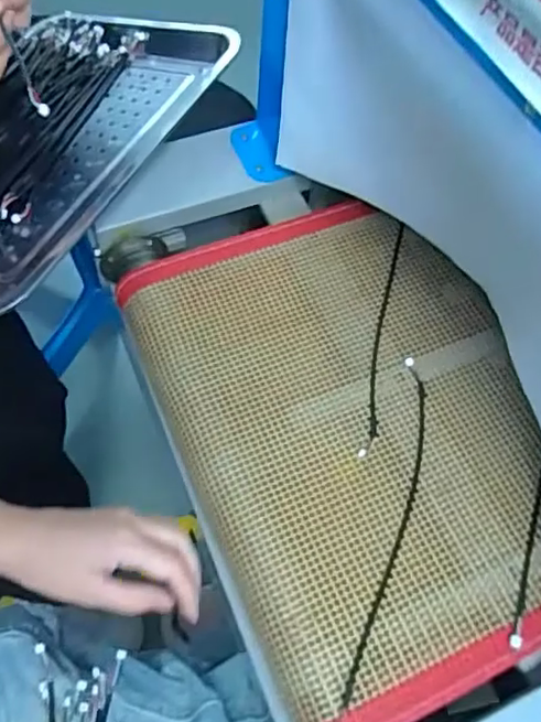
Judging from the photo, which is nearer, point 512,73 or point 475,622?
point 512,73

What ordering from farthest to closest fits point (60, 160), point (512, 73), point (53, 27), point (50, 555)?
point (53, 27)
point (60, 160)
point (50, 555)
point (512, 73)

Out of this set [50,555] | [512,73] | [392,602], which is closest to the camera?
[512,73]

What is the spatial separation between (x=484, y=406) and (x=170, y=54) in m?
0.483

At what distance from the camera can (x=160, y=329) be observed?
22.08 inches

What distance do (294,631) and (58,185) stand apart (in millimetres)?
434

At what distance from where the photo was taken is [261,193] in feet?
2.075

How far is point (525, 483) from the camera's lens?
20.46 inches

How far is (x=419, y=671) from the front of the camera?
1.463ft

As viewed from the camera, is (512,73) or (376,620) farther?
(376,620)

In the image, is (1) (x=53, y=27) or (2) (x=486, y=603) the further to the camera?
(1) (x=53, y=27)

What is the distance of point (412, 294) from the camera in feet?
1.931

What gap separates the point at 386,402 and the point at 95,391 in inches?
31.00

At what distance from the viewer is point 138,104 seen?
655mm

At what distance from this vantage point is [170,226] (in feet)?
2.017

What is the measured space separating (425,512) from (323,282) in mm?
210

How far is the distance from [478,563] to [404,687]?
98mm

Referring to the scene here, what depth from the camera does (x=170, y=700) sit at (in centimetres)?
55.1

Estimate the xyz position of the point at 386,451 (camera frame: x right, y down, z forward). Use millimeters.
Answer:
(88, 68, 518)

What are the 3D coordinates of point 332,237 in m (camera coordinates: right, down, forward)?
(0.057, -0.115, 0.608)

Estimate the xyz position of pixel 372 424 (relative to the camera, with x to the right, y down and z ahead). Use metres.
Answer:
(0.080, 0.049, 0.528)

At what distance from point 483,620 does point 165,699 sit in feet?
0.854

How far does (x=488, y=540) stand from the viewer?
49.3 centimetres
